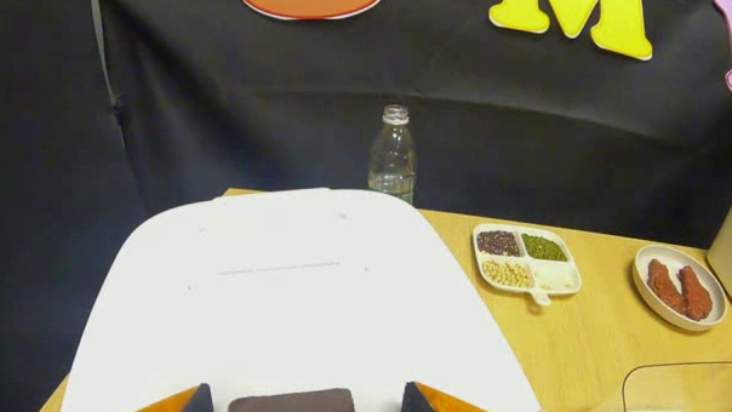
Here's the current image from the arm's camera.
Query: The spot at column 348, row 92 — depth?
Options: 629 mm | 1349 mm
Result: 629 mm
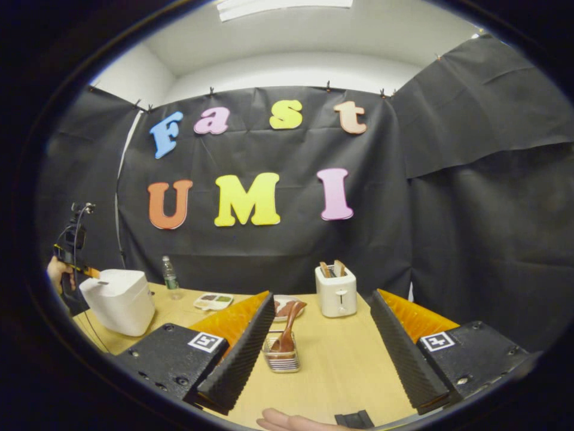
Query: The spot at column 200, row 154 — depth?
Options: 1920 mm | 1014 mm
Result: 1014 mm
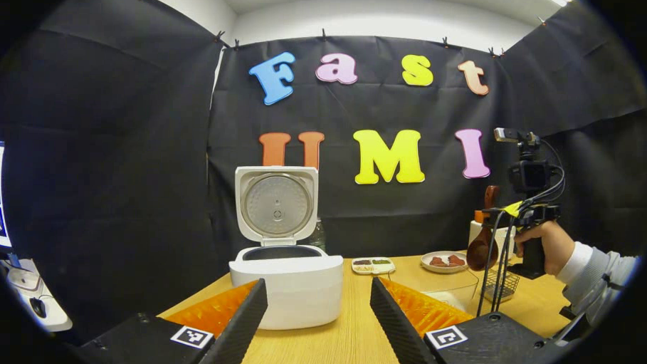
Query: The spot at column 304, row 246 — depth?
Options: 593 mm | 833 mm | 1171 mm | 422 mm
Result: 593 mm
